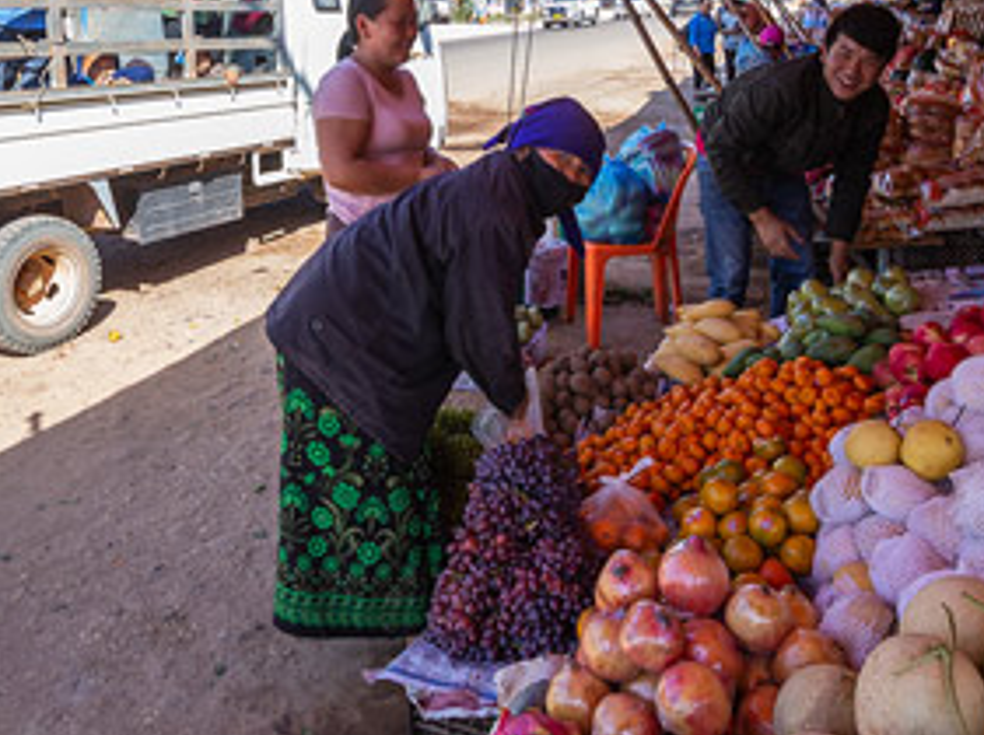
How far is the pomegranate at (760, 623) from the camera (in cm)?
201.1
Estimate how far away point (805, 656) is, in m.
1.90
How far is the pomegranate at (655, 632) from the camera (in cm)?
191.1
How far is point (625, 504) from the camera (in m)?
2.62
